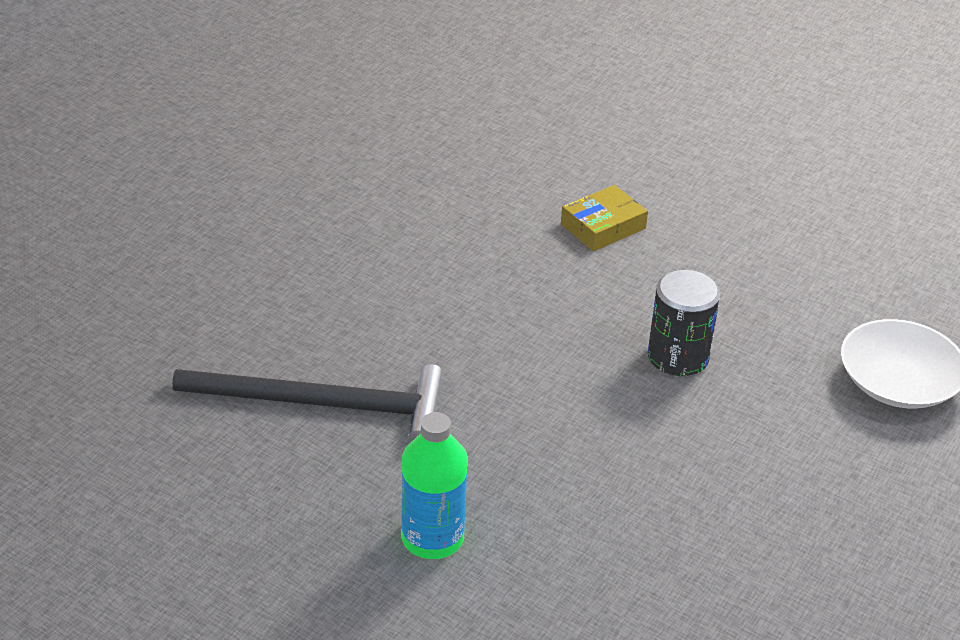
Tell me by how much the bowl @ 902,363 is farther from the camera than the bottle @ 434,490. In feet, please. Close to 1.1ft.
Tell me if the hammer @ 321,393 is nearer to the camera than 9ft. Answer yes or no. yes
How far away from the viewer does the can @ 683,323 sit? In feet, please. It's about 6.3ft away.
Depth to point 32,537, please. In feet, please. Approximately 5.8ft.
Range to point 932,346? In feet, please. It's 6.6ft away.
